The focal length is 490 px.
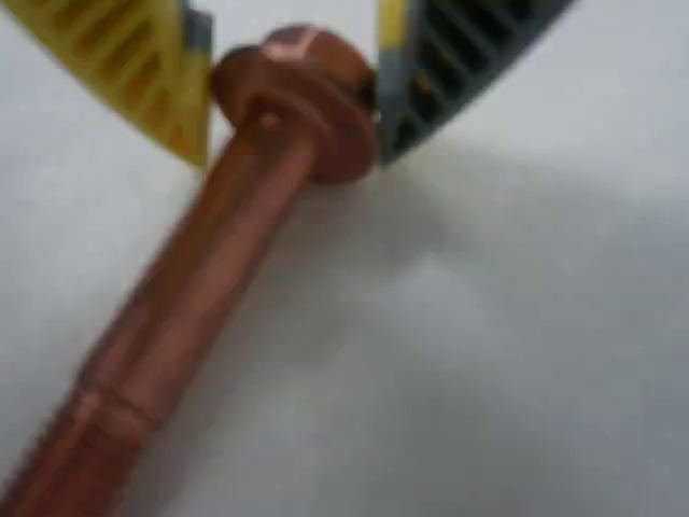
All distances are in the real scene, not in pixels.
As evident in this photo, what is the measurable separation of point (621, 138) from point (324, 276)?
0.083 m

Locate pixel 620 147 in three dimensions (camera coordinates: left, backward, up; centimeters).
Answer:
(-7.3, -12.5, 2.7)

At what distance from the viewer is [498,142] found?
120mm

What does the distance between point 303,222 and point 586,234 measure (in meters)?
0.079

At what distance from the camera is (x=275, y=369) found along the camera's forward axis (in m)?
0.144

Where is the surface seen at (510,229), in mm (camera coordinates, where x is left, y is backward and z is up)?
(-48, -132, 6)

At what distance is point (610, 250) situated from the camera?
0.456ft

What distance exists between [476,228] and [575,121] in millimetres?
35

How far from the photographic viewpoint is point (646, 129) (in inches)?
4.85

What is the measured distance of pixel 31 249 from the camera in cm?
11.8

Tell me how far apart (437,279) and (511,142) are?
0.134ft

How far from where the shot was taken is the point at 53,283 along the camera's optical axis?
12.2 centimetres

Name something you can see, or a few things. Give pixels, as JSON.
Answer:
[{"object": "copper-coloured bolt", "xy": [199, 269]}]

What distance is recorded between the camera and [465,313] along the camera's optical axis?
0.472 feet

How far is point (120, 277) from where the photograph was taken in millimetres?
124
